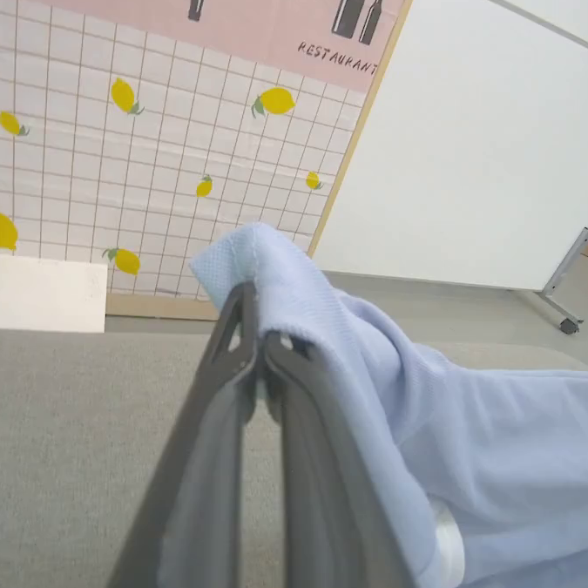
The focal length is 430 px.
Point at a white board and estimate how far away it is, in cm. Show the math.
Position in the image: (510, 120)
Edges: (435, 280), (550, 30)
Apparent size = √((550 - 435)² + (280 - 30)²) = 275 px
Real size ≈ 72.7 cm
Depth = focal length · real size / apparent size = 430 · 72.7 / 275 = 113.7 cm
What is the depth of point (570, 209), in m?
1.365
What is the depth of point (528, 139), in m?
1.170
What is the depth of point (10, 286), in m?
0.746
